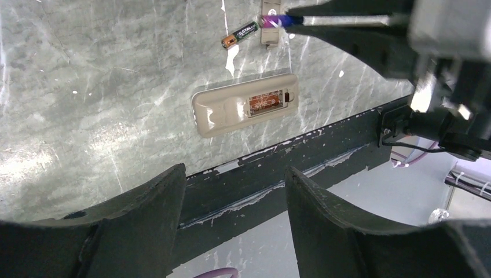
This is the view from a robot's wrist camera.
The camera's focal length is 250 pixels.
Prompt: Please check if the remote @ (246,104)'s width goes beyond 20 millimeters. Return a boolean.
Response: true

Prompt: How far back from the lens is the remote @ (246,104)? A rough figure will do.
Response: 27 centimeters

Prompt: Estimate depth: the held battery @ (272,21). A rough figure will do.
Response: 20 centimeters

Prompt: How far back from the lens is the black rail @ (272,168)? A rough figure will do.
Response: 35 centimeters

